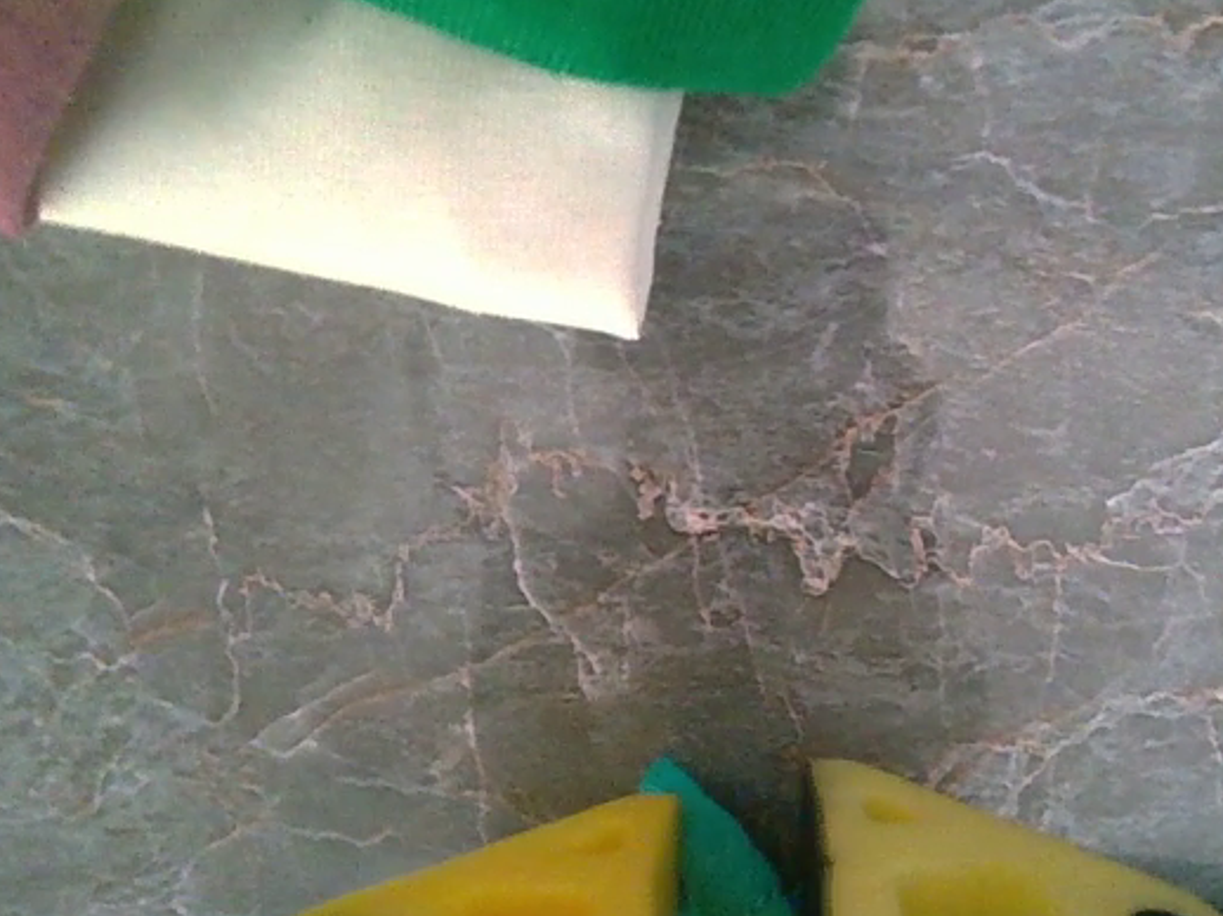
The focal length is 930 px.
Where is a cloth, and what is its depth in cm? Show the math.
Location: (279, 123)
Edge pixels: (96, 73), (662, 192)
Apparent span = √((662 − 96)² + (192 − 73)²) = 578 px
Actual span ≈ 4.6 cm
Depth = focal length × actual span / apparent span = 930 × 4.6 / 578 = 7.4 cm
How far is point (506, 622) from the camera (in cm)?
9.4
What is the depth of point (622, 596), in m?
0.09
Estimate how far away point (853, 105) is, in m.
0.09
